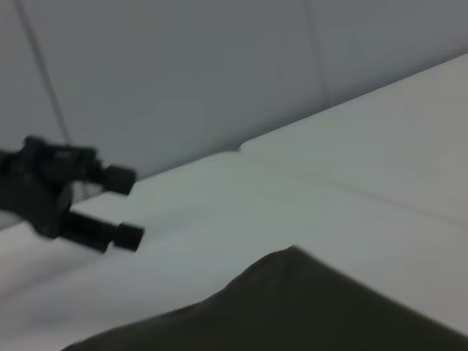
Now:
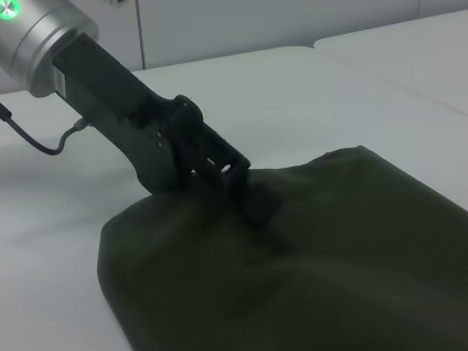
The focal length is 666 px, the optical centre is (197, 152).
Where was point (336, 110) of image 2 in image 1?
[264, 212]
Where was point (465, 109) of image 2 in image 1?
[377, 192]
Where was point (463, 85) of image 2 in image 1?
[373, 167]
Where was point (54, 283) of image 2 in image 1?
out of view
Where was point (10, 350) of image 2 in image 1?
out of view
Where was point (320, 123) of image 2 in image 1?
[251, 227]
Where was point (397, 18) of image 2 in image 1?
[312, 109]
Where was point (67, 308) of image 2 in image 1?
out of view
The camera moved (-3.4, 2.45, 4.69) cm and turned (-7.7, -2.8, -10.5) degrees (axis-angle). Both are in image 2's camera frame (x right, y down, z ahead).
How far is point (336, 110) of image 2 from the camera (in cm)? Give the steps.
Match in image 1: (264, 212)
Lens distortion: small
Without the rotation = (264, 212) rotated by (7.7, 2.8, 10.5) degrees = (293, 137)
Parallax in x = 293 - 336 = -43 px
Pixels from centre = 293 - 197 = 96 px
Depth = (focal length · move right - pixels from centre · move ahead) / parallax = (666 · (-3.4) - 96 · 4.69) / (-43) = (-2264.4 - 450.24) / (-43) = -2714.64 / (-43) = 63.1 cm
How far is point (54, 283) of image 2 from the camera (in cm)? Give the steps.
Match in image 1: out of view, so can't triangulate
Depth ≈ 41.5 cm
